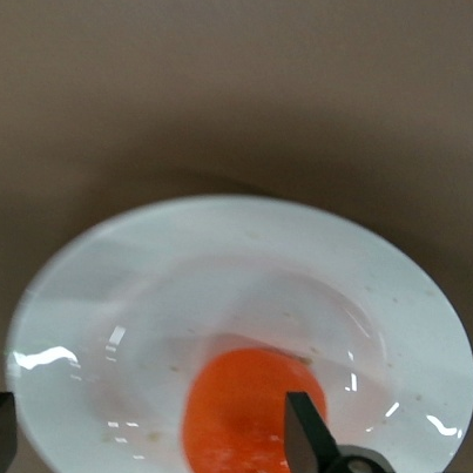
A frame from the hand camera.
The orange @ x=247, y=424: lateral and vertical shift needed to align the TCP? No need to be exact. 4 centimeters right and 3 centimeters down, roughly.
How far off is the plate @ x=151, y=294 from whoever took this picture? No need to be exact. Estimated at 22 centimeters.
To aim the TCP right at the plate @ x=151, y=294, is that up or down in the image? Up, toward the plate @ x=151, y=294.
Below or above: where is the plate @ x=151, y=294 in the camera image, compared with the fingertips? In the camera image, the plate @ x=151, y=294 is above the fingertips.
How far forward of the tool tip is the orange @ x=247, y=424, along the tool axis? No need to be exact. Something like 5 centimeters.
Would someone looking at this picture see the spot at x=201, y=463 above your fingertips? No.
